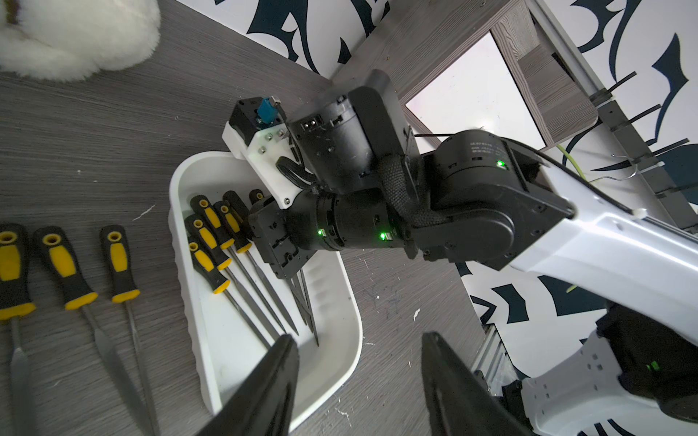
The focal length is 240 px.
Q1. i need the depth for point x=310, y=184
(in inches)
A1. 8.7

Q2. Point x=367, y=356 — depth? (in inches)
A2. 14.3

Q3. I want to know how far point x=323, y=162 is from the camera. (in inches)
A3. 6.0

